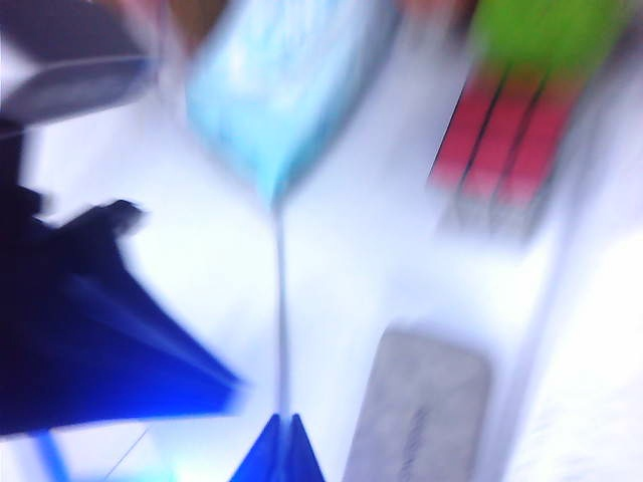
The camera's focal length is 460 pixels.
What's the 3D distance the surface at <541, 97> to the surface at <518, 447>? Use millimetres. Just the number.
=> 180
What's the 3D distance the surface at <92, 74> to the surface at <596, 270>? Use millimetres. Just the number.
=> 247
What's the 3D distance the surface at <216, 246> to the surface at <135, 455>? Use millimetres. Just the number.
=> 166
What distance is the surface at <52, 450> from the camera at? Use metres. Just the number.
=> 0.375
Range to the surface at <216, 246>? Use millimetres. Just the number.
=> 361
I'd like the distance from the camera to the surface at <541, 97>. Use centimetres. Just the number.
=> 22.6
